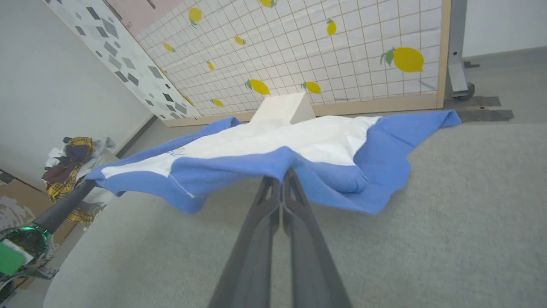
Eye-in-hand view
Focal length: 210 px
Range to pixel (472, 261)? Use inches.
Depth: 6.7 in.
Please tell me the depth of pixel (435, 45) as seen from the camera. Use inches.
Approximately 22.9 in.
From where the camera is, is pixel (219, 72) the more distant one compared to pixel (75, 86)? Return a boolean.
False
